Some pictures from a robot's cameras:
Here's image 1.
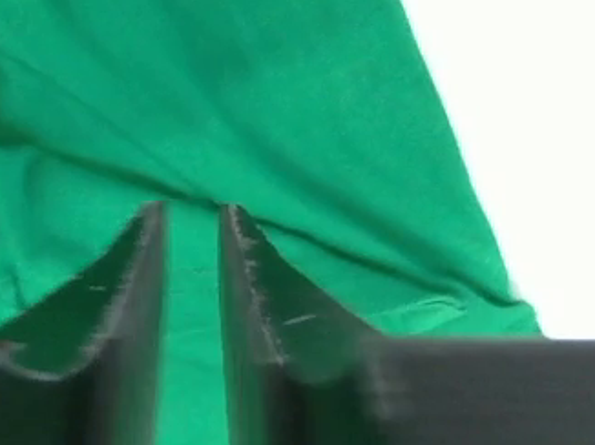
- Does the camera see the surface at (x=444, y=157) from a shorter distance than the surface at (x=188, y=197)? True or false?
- false
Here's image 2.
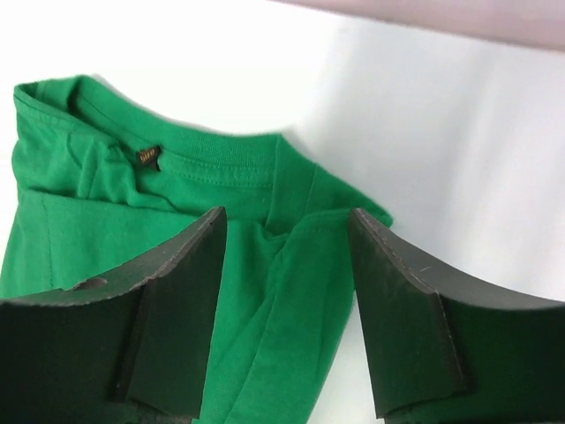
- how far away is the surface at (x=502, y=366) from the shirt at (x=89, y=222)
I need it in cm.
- The estimated distance from the surface at (x=502, y=366) to the shirt at (x=89, y=222) is 25.5cm.
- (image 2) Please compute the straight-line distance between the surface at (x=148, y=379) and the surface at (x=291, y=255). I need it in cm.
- Straight-line distance, the surface at (x=148, y=379) to the surface at (x=291, y=255): 13.6cm.
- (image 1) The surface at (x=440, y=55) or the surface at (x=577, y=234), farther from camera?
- Of the surface at (x=440, y=55) and the surface at (x=577, y=234), the camera is farther from the surface at (x=577, y=234).
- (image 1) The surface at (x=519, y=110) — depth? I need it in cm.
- The distance from the camera to the surface at (x=519, y=110) is 24.5cm.
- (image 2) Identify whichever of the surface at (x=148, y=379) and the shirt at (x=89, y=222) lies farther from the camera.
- Given the surface at (x=148, y=379) and the shirt at (x=89, y=222), the farther one from the lens is the shirt at (x=89, y=222).
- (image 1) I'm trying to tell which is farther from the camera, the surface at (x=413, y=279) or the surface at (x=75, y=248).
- Comparing how far the surface at (x=413, y=279) and the surface at (x=75, y=248) are from the camera, the farther is the surface at (x=413, y=279).
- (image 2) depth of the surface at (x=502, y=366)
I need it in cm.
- The depth of the surface at (x=502, y=366) is 4.8cm.
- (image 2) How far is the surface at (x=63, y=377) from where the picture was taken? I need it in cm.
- The distance from the camera to the surface at (x=63, y=377) is 5.0cm.
